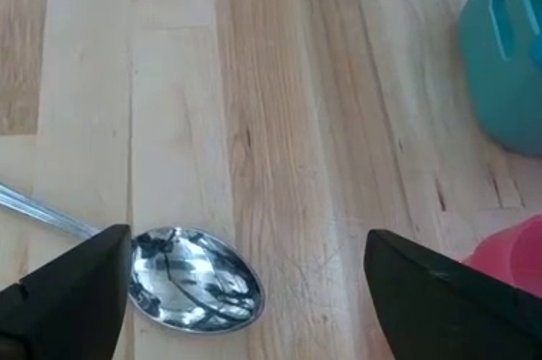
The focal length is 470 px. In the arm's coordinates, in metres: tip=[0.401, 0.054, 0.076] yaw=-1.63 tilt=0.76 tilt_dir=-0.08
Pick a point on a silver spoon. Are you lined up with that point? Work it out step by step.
Silver spoon: pixel (185, 276)
Going straight down, the gripper lands at: (233, 287)
Error right in the picture ≈ -0.017 m
Error up in the picture ≈ 0.005 m
Picture right, in the arm's axes = (cos(yaw), sin(yaw)) = (cos(-1.63), sin(-1.63)) = (-0.059, -0.998)
Picture up, in the arm's axes = (-sin(yaw), cos(yaw)) = (0.998, -0.059)
Move = error right · picture right + error up · picture up = -0.017 · (-0.059, -0.998) + 0.005 · (0.998, -0.059) = (0.006, 0.017) m
Target = tip + move = (0.401, 0.054) + (0.006, 0.017) = (0.407, 0.071) m
Length of the move = √(0.006² + 0.017²) = 0.018 m
Lined up (within 0.02 m)? 0.018 < 0.02, so yes
